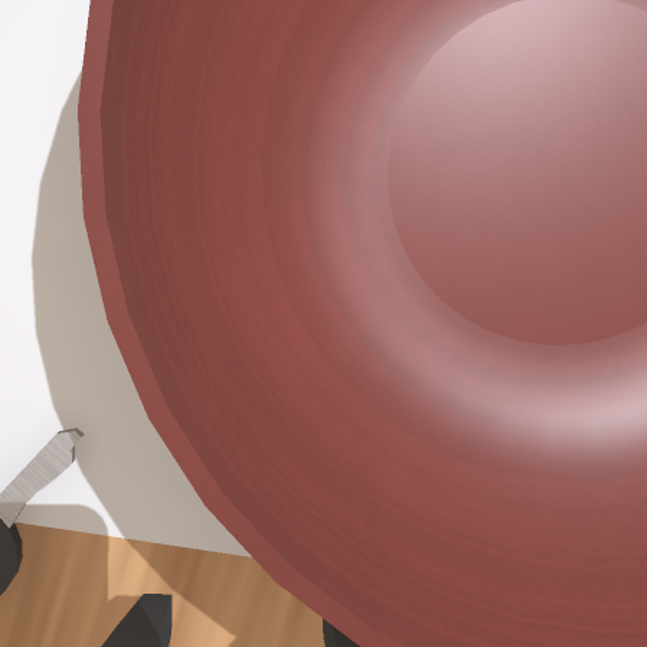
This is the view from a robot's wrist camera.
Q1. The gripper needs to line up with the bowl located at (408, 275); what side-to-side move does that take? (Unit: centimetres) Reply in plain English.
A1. About 3.0 centimetres to the right.

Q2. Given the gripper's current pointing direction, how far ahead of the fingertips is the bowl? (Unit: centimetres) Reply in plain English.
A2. 1.2 centimetres or so.

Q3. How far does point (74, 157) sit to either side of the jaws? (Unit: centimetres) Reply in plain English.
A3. Close to 3.4 centimetres to the left.

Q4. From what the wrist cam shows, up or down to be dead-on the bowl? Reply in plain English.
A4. Head up to aim at the bowl.

